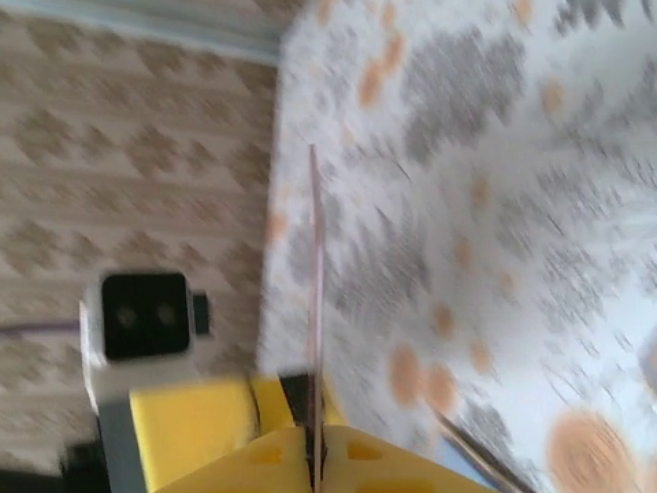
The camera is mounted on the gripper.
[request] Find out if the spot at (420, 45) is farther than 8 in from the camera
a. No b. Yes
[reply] b
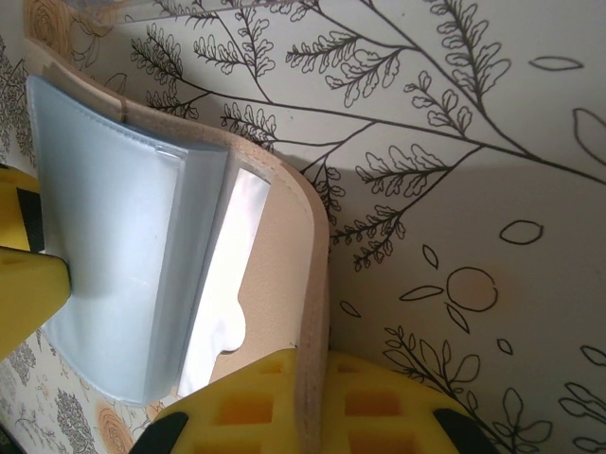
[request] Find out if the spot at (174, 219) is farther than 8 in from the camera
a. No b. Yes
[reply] a
